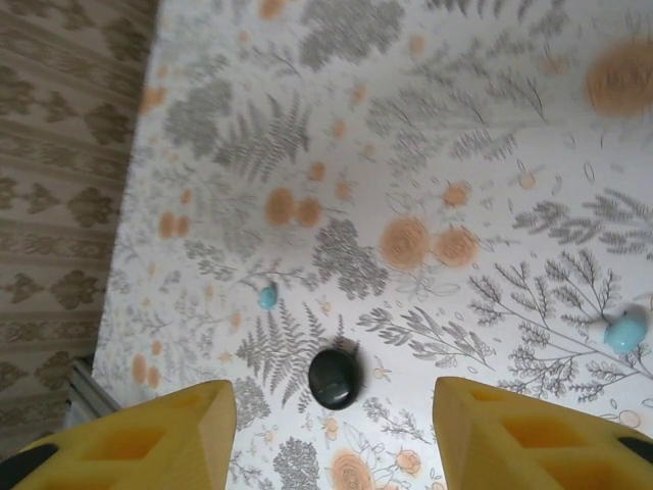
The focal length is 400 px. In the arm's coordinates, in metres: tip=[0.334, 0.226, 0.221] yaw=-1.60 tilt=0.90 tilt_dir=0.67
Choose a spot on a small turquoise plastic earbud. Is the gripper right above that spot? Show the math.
Small turquoise plastic earbud: pixel (626, 332)
Spot straight below the gripper: (534, 349)
Gap right in the image ≈ 0.050 m
Gap up in the image ≈ 0.010 m
Image right, in the arm's axes = (cos(yaw), sin(yaw)) = (cos(-1.60), sin(-1.60)) = (-0.029, -1.000)
Image up, in the arm's axes = (-sin(yaw), cos(yaw)) = (1.000, -0.029)
Move = gap right × image right + gap up × image up = 0.050 × (-0.029, -1.000) + 0.010 × (1.000, -0.029) = (0.009, -0.050) m
Target = tip + move = (0.334, 0.226) + (0.009, -0.050) = (0.343, 0.176) m
Distance to move = √(0.009² + (-0.050)²) = 0.051 m
Lined up (within 0.02 m)? 0.051 ≥ 0.02, so no
